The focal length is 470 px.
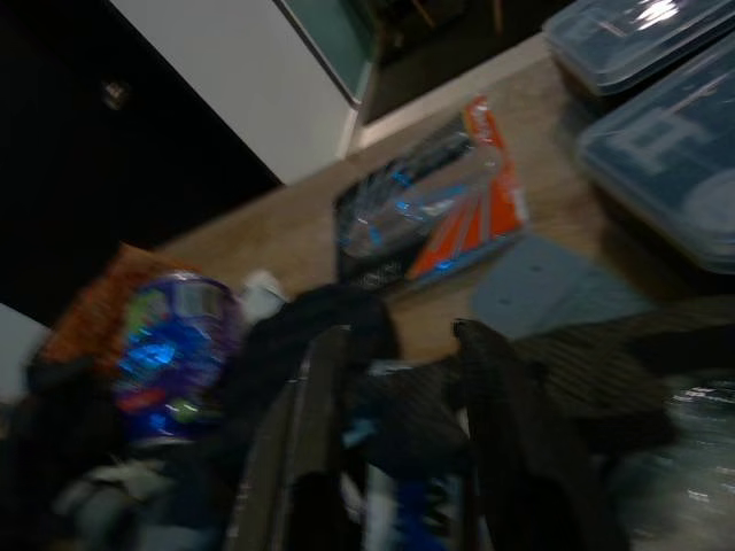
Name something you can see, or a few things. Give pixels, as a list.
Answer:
- wrapper (402,504)

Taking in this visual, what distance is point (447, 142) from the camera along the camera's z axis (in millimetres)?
286

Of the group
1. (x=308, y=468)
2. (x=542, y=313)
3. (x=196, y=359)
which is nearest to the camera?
(x=308, y=468)

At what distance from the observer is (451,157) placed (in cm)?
27.5

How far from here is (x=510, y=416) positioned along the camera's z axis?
7.5 centimetres

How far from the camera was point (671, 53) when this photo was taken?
0.591 feet

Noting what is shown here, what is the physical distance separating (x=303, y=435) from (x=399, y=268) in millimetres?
185

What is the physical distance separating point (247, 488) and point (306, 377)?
0.077ft

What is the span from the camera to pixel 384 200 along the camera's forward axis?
30.0 cm

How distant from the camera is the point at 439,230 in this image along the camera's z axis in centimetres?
24.8

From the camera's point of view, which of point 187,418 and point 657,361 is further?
point 187,418

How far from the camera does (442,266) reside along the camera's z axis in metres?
0.234

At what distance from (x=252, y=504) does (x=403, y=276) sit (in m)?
0.189

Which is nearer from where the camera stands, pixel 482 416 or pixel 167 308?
pixel 482 416

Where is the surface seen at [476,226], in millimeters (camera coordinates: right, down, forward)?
(54, -21, 233)

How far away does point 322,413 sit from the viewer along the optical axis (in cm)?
7.6

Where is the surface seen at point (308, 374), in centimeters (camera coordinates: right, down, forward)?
(-1.1, 2.0, 8.6)

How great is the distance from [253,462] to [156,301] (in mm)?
233
